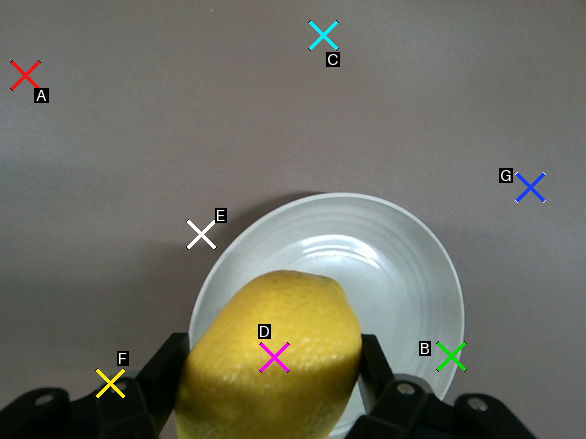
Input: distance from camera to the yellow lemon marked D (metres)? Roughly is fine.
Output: 0.12
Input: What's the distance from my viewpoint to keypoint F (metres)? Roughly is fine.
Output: 0.11
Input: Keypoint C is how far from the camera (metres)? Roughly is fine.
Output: 0.25
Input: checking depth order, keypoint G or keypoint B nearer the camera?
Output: keypoint B
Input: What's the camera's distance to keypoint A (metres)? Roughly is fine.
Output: 0.20
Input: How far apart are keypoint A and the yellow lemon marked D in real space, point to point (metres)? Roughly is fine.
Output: 0.21
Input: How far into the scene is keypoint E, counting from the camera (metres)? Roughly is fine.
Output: 0.23
